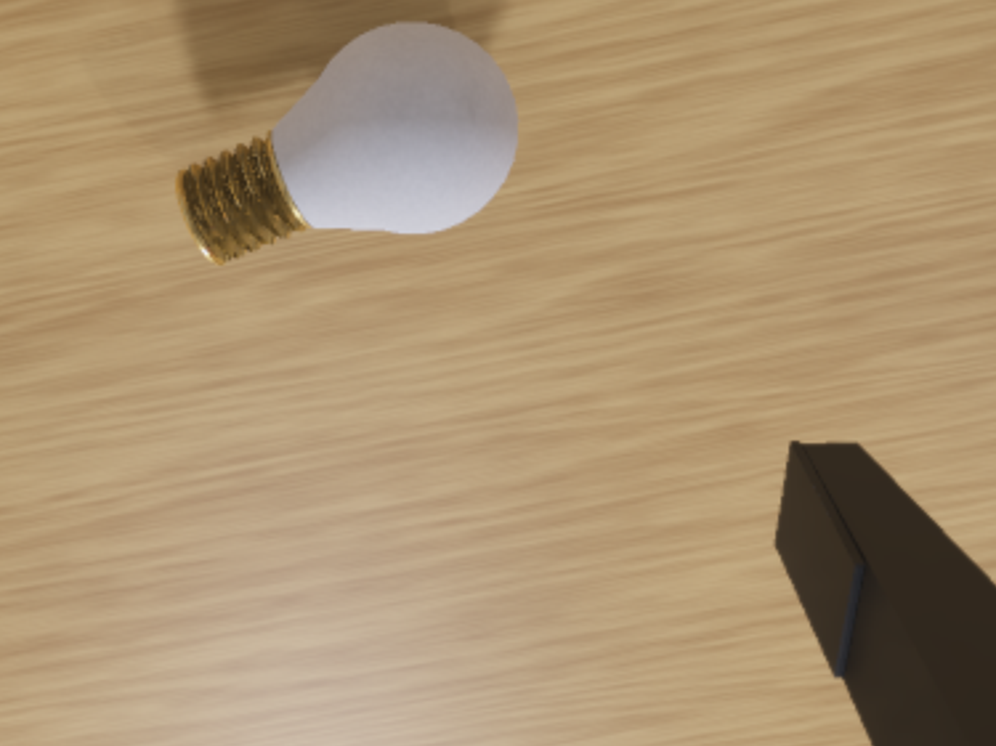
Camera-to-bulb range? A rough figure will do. about 16 centimetres
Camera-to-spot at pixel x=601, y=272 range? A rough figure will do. about 20 centimetres
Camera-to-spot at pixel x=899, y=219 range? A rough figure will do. about 20 centimetres
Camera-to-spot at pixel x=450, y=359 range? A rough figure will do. about 21 centimetres
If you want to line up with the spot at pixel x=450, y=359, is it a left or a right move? right
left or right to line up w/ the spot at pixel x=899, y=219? right
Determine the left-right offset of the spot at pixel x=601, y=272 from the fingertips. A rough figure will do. 4 centimetres right
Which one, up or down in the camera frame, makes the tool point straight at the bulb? up
